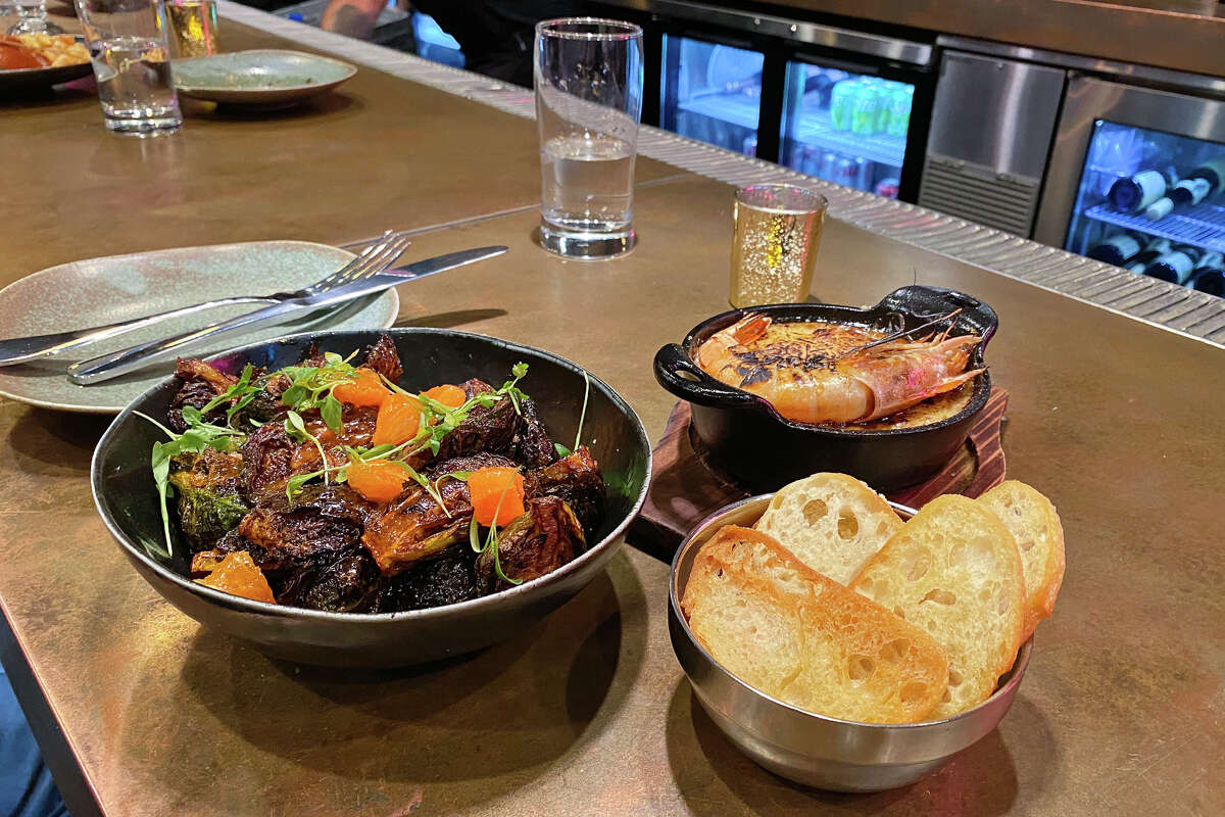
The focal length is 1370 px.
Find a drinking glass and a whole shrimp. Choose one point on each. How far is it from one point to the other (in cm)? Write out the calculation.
Drinking glass: at (587, 133), depth ≈ 82.1 cm
Whole shrimp: at (834, 370), depth ≈ 56.6 cm
Offset across the image ≈ 18.4 cm
Depth offset = 82.1 - 56.6 = 25.5 cm
Distance = sqrt(offset across the image^2 + depth offset^2) = sqrt(18.4^2 + 25.5^2) = 31.4 cm
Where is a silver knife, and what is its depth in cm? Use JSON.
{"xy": [263, 317], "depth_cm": 66.9}
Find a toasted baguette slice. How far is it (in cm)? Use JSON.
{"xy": [809, 634], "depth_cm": 41.2}
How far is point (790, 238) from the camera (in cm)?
73.0
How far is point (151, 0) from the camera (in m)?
1.009
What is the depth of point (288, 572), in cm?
45.0
